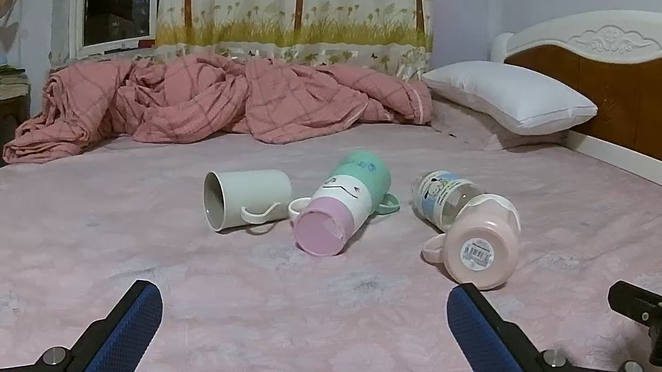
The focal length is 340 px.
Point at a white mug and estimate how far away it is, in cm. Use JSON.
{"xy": [246, 200], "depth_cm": 44.1}
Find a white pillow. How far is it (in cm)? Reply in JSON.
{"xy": [513, 97], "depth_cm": 84.9}
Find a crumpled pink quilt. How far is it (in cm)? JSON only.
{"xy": [216, 99], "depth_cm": 105.8}
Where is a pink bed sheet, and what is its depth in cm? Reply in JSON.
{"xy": [28, 259], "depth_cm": 33.4}
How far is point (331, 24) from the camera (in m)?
1.31
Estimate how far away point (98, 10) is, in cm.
137.2
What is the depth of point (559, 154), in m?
0.84
